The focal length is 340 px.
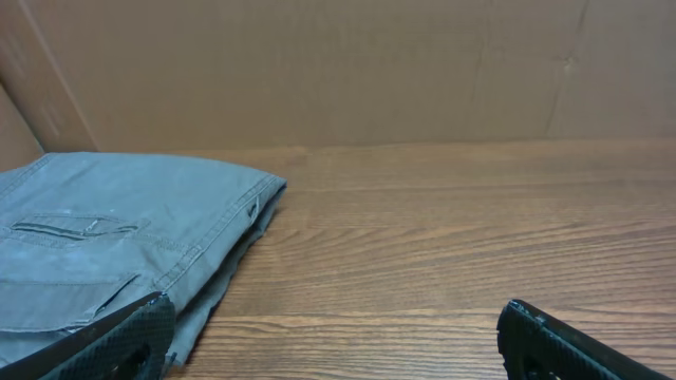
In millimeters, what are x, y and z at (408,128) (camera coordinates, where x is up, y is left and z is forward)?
(110, -119, 598)

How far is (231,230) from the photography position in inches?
12.35

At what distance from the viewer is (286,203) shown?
0.46 m

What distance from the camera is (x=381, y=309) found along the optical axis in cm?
30.2

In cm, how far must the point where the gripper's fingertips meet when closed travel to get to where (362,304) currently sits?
22.3

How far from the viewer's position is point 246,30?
505 millimetres

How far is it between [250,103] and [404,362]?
1.504 feet

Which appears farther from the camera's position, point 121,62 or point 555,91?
point 555,91

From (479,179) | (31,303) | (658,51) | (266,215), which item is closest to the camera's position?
(31,303)

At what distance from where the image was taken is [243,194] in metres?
0.35

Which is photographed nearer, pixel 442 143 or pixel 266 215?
pixel 266 215

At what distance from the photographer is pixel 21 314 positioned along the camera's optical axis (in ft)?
0.76

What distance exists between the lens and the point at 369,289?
322mm

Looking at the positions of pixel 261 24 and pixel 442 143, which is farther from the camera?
pixel 442 143

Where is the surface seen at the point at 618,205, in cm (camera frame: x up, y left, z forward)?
(-1.8, -35.2, 42.8)

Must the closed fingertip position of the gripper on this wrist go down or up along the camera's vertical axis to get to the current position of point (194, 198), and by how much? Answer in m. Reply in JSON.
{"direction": "up", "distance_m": 0.026}

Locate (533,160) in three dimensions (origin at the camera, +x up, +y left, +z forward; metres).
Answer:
(0.049, -0.310, 0.544)

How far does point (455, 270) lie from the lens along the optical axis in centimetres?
34.0

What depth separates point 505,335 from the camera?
0.305 feet

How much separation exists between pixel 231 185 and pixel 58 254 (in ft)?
0.51

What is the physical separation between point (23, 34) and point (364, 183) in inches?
21.49

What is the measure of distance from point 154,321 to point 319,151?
521mm

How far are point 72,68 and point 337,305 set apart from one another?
0.56 metres

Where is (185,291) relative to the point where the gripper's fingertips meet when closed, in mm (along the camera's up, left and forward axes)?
(-41, 114, 160)

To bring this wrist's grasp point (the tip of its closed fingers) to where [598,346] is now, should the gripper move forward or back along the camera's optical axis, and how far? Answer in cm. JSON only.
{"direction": "back", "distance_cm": 2.9}

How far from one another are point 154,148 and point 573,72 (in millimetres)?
722

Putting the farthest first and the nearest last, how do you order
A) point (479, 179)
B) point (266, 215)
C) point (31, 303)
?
point (479, 179) > point (266, 215) > point (31, 303)
